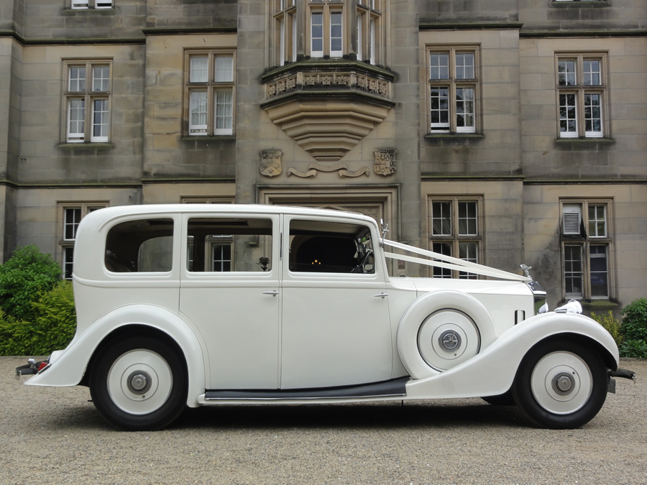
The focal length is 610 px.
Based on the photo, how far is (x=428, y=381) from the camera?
16.9 ft

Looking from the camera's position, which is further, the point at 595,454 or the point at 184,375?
the point at 184,375

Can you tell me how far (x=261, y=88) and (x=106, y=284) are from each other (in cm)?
693

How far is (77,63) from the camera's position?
13.7 m

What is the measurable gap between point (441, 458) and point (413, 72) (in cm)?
849

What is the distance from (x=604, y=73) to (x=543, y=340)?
1005 centimetres

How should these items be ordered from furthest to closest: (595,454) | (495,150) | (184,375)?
1. (495,150)
2. (184,375)
3. (595,454)

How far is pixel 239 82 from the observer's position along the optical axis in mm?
11422

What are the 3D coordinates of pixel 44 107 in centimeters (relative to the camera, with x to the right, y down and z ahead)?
(-617, -299, 1356)

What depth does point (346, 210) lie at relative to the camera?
11.3 meters

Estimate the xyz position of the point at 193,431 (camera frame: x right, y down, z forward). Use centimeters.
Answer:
(-110, 160, 518)

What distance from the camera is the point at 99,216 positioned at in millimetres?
5535

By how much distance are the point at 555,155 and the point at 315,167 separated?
17.5 ft

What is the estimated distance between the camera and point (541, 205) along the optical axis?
12.8 metres

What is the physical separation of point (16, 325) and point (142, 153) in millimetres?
4616

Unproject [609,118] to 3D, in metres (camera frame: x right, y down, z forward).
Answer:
(6.11, -2.64, 13.09)

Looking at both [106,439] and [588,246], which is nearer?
[106,439]

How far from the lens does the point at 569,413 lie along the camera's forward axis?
5219 mm

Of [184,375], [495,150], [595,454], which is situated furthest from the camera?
[495,150]

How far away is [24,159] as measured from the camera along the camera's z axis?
44.0ft

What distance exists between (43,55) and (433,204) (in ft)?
30.1

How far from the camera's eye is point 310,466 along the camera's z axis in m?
4.07
